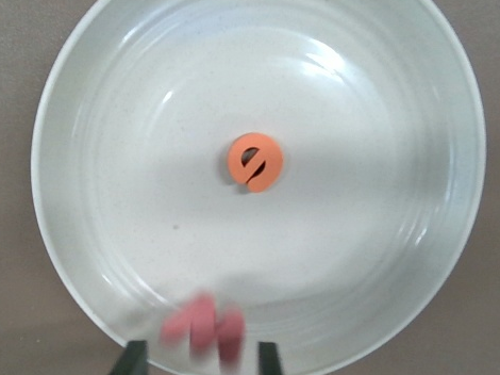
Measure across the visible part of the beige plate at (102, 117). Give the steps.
True span ≈ 19.7 cm
Opposite edges: (31, 173), (483, 173)
Apparent span = 483 − 31 = 452 px
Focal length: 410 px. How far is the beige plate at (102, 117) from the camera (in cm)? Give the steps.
Distance from the camera = focal length × true span ÷ apparent span = 410 × 19.7 ÷ 452 = 17.9 cm
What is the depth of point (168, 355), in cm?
20.0
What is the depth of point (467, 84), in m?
0.176
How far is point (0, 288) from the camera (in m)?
0.205
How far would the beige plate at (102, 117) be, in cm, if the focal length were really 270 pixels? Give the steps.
Distance from the camera = focal length × true span ÷ apparent span = 270 × 19.7 ÷ 452 = 11.8 cm
